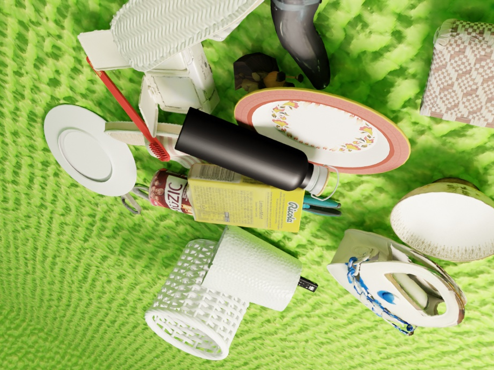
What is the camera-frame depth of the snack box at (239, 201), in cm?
78.0
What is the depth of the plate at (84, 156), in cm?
94.4
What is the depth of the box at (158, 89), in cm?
69.0
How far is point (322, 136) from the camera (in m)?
0.633
